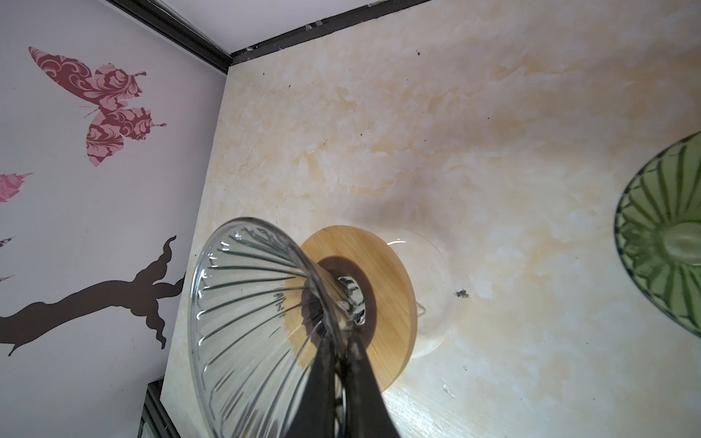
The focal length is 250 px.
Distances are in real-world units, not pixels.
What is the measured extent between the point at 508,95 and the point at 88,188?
663 millimetres

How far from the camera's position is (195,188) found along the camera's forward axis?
59.2 centimetres

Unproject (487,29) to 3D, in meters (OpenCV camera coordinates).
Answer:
(0.147, -0.167, 0.244)

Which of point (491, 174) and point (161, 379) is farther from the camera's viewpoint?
point (161, 379)

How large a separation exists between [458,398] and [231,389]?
0.643ft

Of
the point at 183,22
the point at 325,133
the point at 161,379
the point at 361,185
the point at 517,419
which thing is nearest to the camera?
the point at 517,419

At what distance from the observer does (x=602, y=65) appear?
0.19 meters

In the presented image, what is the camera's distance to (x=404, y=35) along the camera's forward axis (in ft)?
0.98

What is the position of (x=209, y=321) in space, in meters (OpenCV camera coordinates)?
(-0.075, 0.061, 0.140)

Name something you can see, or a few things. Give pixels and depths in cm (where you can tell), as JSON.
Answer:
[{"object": "clear ribbed glass dripper", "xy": [246, 322]}, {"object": "wooden collar", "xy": [382, 303], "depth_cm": 14.2}, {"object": "green dripper", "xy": [663, 234]}]

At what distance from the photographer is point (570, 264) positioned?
0.614 ft

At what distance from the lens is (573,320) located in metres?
0.18

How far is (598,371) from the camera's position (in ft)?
0.56

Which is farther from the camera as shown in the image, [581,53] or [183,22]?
[183,22]

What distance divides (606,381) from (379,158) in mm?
252

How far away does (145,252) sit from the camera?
0.54 metres

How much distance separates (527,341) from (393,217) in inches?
5.95

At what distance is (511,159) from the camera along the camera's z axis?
218 mm
